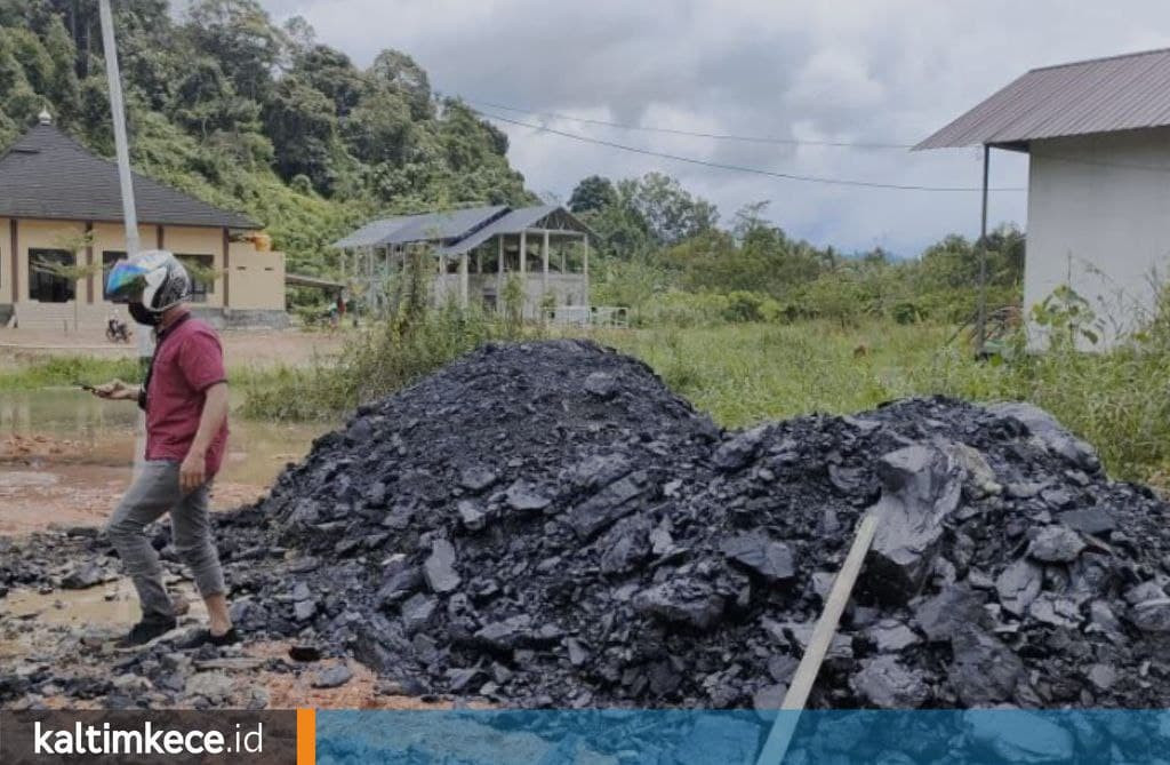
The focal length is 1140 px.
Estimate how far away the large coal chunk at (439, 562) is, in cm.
509.8
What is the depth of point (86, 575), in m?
5.824
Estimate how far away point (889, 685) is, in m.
3.814
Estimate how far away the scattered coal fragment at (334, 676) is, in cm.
430.1
